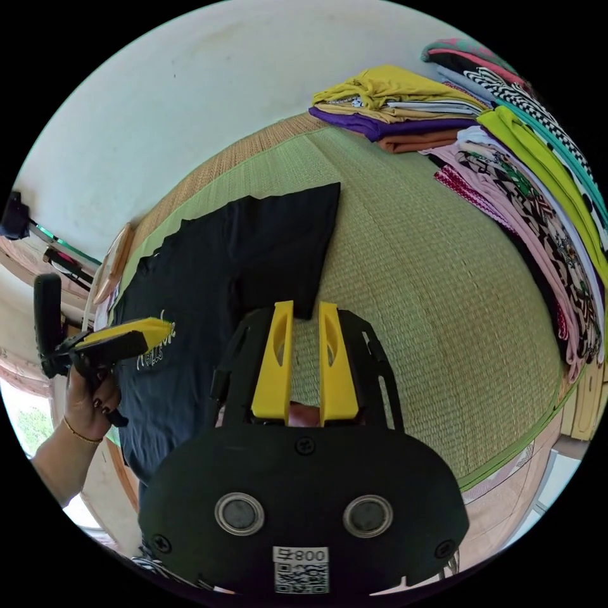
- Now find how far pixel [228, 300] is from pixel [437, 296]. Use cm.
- I'd say 27.1 cm.
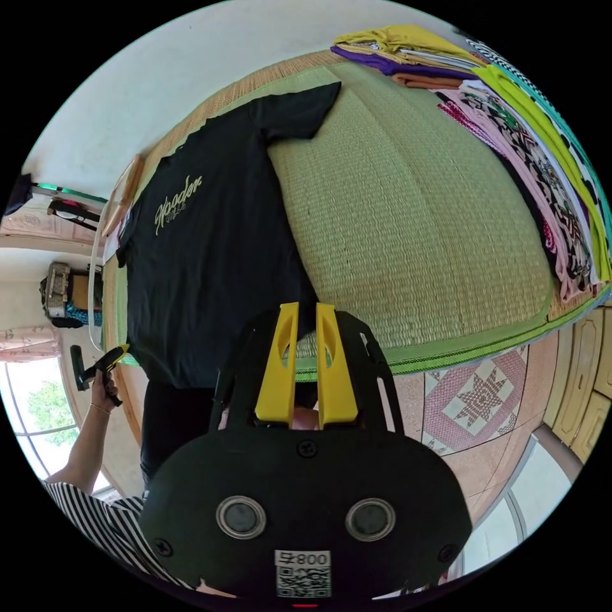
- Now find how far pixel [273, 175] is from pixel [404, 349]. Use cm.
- I'd say 30.4 cm.
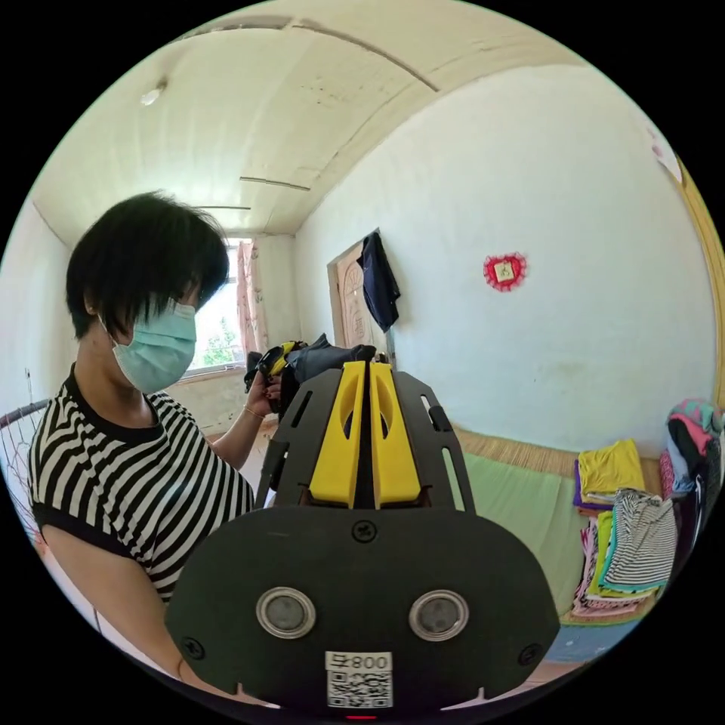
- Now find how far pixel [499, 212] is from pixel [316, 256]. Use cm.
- I'd say 241.5 cm.
